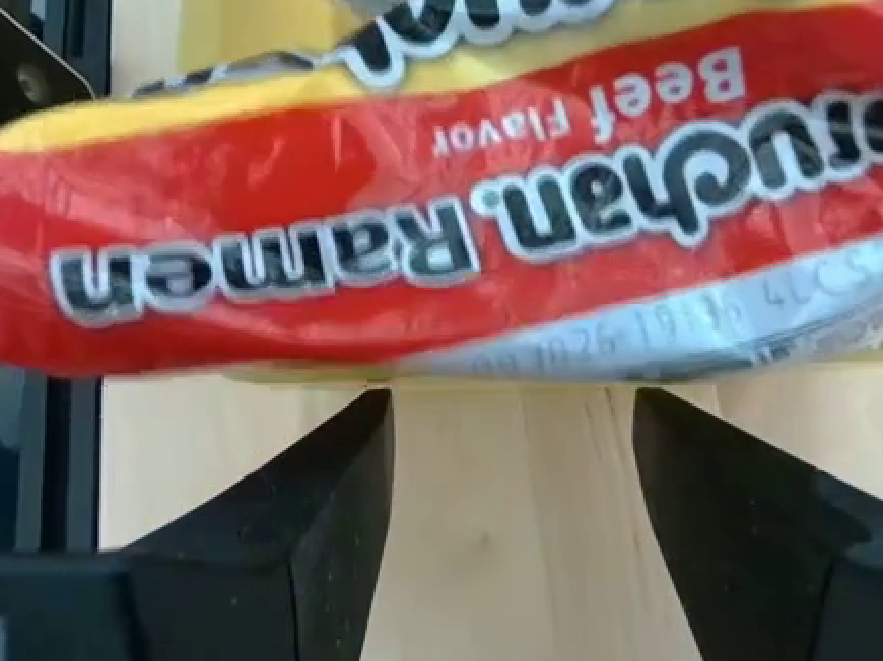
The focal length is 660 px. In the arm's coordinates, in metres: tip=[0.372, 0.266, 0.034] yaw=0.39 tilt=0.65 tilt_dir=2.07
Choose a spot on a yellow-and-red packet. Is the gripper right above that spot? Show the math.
Yellow-and-red packet: pixel (689, 173)
Spot straight below the gripper: (525, 412)
Offset right in the picture ≈ 0.017 m
Offset up in the picture ≈ 0.017 m
Picture right, in the arm's axes = (cos(yaw), sin(yaw)) = (cos(0.39), sin(0.39)) = (0.925, 0.380)
Picture up, in the arm's axes = (-sin(yaw), cos(yaw)) = (-0.380, 0.925)
Move = offset right × picture right + offset up × picture up = 0.017 × (0.925, 0.380) + 0.017 × (-0.380, 0.925) = (0.009, 0.022) m
Target = tip + move = (0.372, 0.266) + (0.009, 0.022) = (0.381, 0.288) m
Distance to move = √(0.009² + 0.022²) = 0.024 m
Lined up (within 0.02 m)? 0.024 ≥ 0.02, so no
